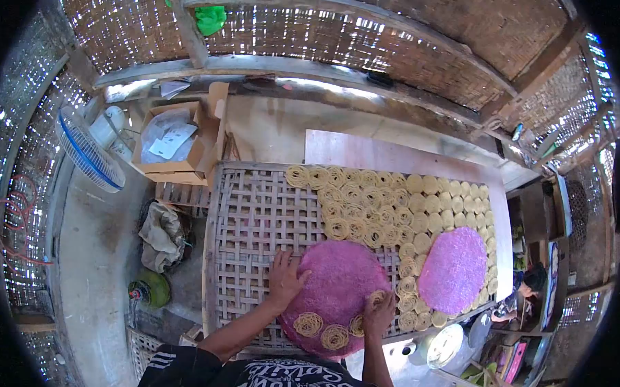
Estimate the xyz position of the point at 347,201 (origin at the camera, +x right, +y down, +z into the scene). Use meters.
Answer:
(0.119, 0.024, 0.658)

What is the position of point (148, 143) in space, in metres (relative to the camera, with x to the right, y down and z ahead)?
(-0.613, -0.184, 0.605)

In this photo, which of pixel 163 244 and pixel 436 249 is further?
pixel 163 244

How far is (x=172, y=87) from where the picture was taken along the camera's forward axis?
609 mm

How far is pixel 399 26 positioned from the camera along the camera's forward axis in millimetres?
422

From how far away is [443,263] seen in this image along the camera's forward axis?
0.613 m

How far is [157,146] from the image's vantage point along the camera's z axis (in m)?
0.633

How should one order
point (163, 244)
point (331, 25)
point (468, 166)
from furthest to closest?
1. point (163, 244)
2. point (468, 166)
3. point (331, 25)

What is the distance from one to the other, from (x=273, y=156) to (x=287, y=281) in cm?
78.1

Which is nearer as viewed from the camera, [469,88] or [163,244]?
[469,88]

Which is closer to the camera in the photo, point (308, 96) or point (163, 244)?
point (308, 96)

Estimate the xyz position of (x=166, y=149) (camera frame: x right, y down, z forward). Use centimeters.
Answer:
(-54.0, -16.2, 64.4)

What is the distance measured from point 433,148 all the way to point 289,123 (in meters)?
0.715

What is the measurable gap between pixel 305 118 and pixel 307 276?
59.2 cm

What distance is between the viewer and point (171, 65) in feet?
1.760

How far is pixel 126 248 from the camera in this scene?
34.94 inches

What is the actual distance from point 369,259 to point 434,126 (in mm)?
679

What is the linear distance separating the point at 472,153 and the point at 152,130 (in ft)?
5.085

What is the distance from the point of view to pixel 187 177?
0.718m

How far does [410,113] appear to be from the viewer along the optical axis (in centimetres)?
79.8

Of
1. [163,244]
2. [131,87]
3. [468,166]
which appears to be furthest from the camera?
[163,244]

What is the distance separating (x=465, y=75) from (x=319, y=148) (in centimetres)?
72.1

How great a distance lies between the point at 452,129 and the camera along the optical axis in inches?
32.22
